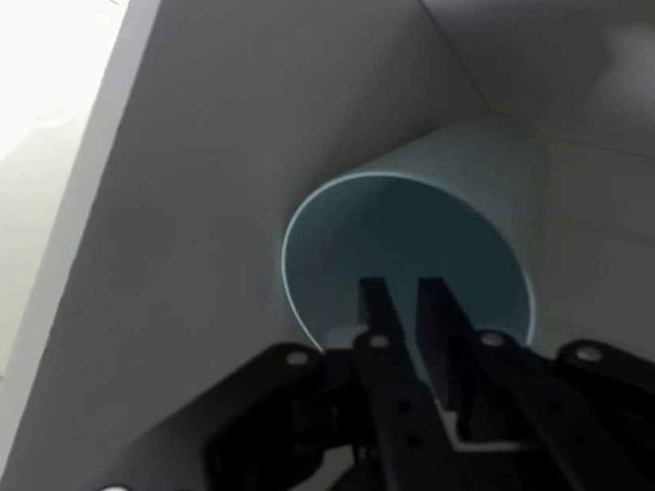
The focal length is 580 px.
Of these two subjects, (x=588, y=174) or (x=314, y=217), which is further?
(x=588, y=174)

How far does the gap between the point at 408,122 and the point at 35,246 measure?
28.1 centimetres

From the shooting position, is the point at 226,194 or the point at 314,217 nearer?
the point at 226,194

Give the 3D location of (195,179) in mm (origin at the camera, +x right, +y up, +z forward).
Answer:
(-38, 19, 162)

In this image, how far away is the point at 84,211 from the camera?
0.444ft

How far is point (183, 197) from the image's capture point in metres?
0.16

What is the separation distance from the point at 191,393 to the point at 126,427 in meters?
0.03

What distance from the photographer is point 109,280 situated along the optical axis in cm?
14.6

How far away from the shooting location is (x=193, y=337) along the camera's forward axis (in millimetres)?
183

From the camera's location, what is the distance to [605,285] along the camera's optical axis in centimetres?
35.4

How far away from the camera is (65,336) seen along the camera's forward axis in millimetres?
140

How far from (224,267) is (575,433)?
121 mm

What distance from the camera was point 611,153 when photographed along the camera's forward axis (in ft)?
1.16

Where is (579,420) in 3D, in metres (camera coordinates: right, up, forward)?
(0.041, -0.028, 0.095)

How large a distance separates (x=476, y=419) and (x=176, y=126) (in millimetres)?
102

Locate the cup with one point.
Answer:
[461,159]

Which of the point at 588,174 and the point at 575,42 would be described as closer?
the point at 575,42

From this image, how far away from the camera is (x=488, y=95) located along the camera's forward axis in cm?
32.7
